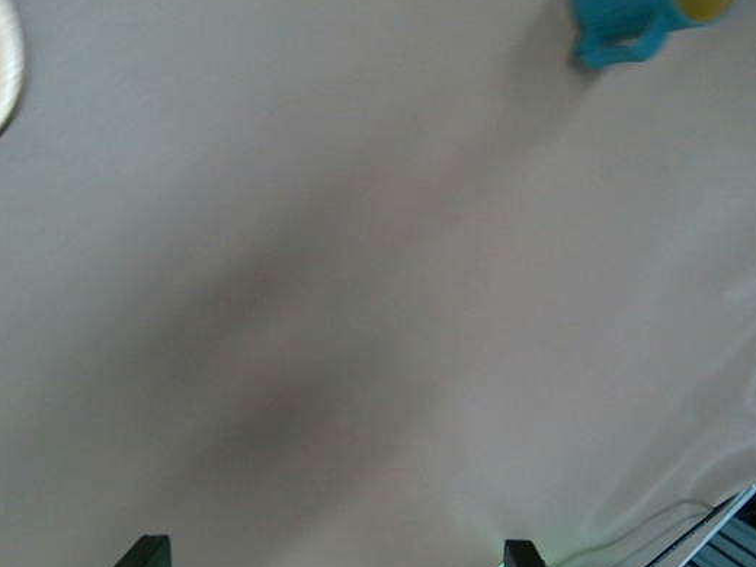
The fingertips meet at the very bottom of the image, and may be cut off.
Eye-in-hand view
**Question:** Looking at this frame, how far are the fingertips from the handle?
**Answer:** 44.1 cm

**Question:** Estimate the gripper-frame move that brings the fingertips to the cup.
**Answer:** Right 19.5 cm, up 27.4 cm and forward 27.2 cm

